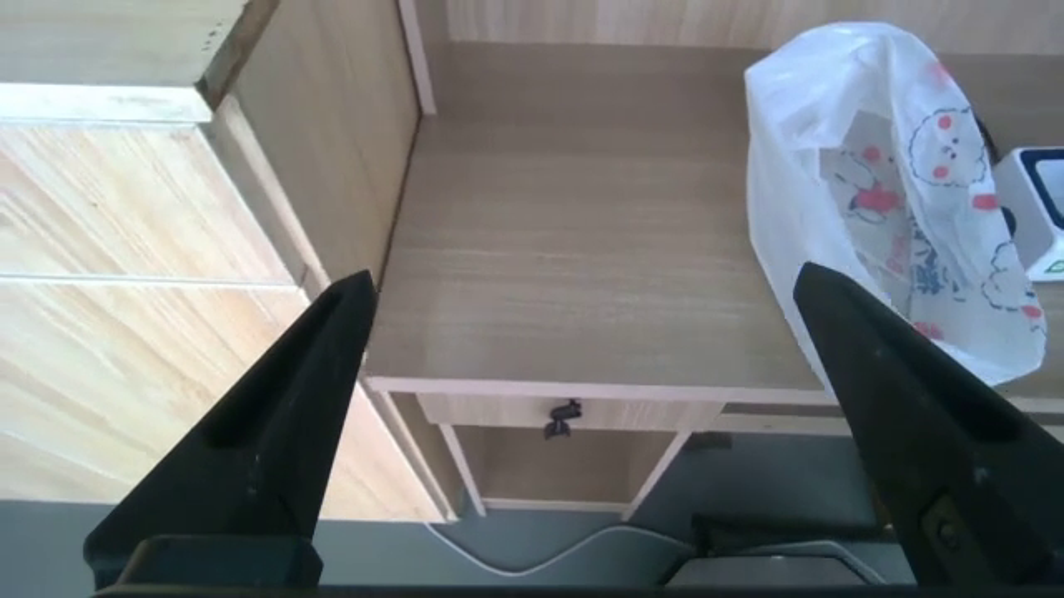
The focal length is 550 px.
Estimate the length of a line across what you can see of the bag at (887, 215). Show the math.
Real size ≈ 20.2 cm
Opposite edges: (763, 270), (993, 169)
Size in the image = √((993 - 763)² + (270 - 169)²) = 251 px
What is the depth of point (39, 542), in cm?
103.0
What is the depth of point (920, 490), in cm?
8.8
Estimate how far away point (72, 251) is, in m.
0.321
